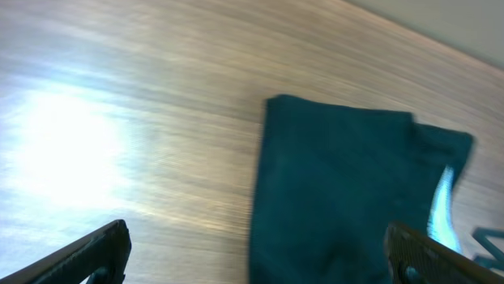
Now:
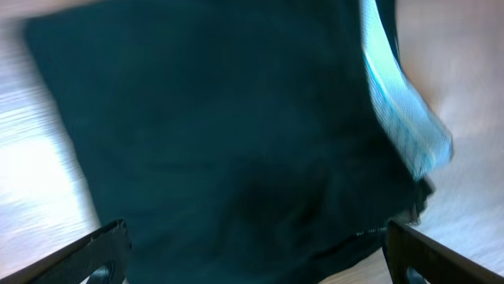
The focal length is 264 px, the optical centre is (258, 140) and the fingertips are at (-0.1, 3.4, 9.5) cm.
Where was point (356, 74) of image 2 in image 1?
[425, 207]
